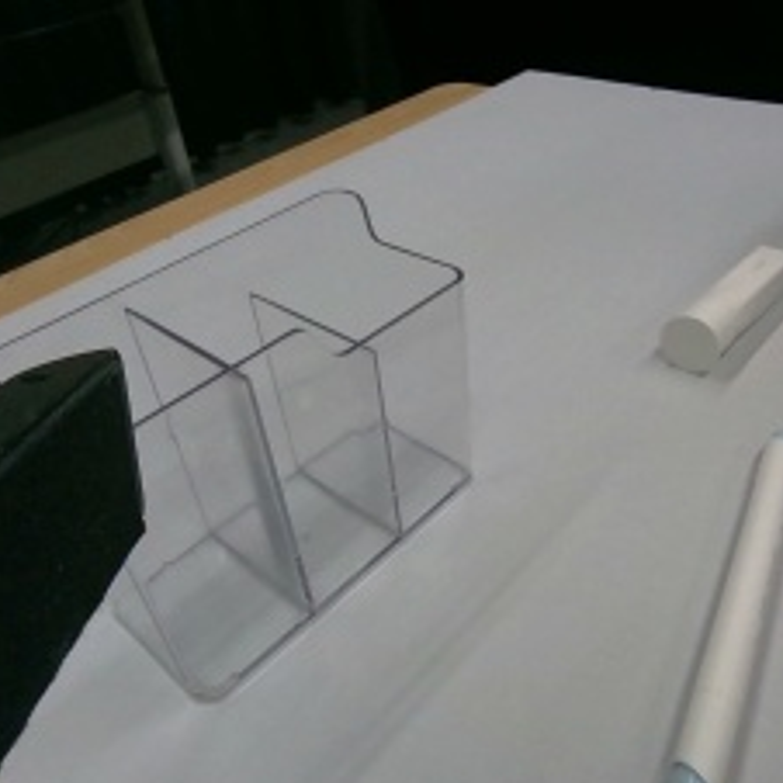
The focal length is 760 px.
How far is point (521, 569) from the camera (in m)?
0.251
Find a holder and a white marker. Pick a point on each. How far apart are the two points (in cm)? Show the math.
Holder: pixel (289, 337), depth ~ 18.6 cm
White marker: pixel (708, 743), depth ~ 18.9 cm
Gap in the image plane ~ 14.6 cm
Depth gap = 18.9 - 18.6 = 0.3 cm
Straight-line distance = sqrt(gap in the image plane**2 + depth gap**2) = sqrt(14.6**2 + 0.3**2) = 14.6 cm
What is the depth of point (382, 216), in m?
0.478
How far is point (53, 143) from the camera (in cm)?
164.9
